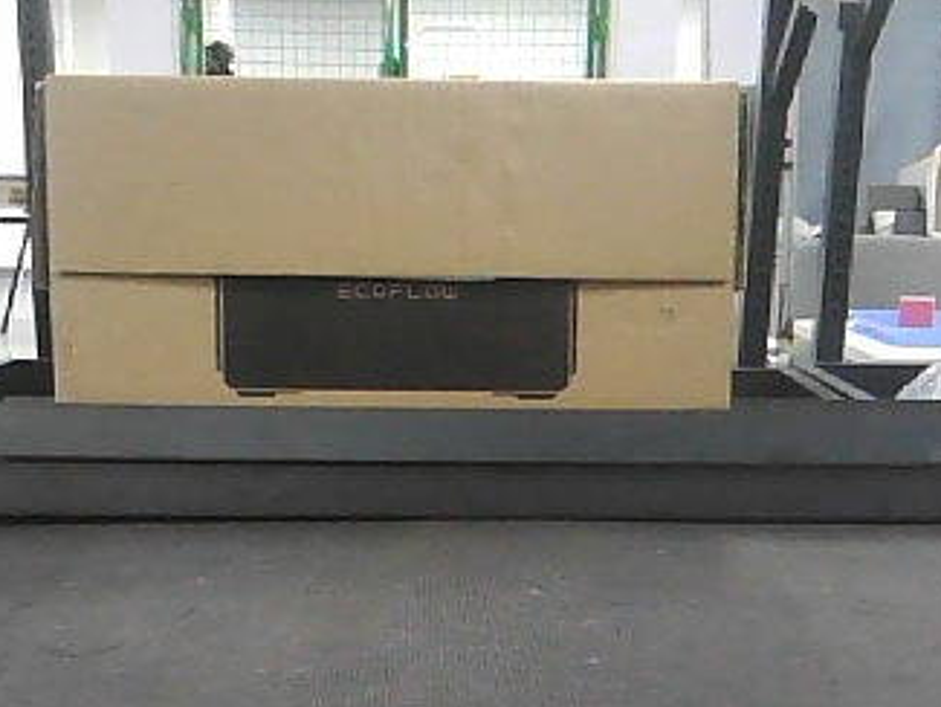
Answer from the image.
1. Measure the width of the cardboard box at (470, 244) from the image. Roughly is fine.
208 mm
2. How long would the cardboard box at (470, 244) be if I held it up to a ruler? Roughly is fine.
460 mm
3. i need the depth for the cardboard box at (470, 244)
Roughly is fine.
934 mm
